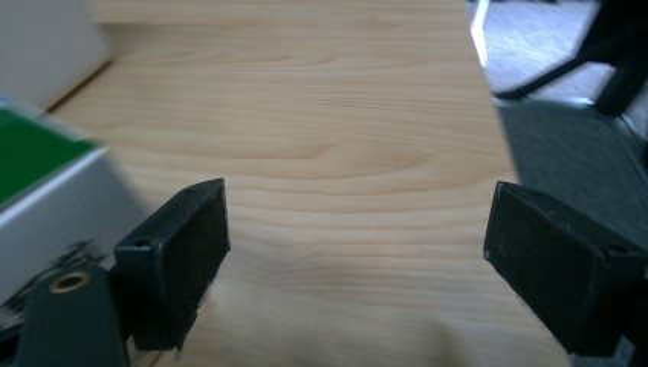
**Which is farther away in this picture, point <453, 168> or point <161, 265>?
[A] point <453, 168>
[B] point <161, 265>**
A

**Find the depth of point <207, 332>.
[A] 97 centimetres
[B] 24 centimetres
[C] 12 centimetres
[D] 48 centimetres**
C

**distance point <161, 265> and point <440, 110>
[A] 83 centimetres
[B] 30 centimetres
[C] 18 centimetres
[D] 50 centimetres**
C

**Give me the depth of point <440, 110>.
[A] 41 centimetres
[B] 20 centimetres**
B

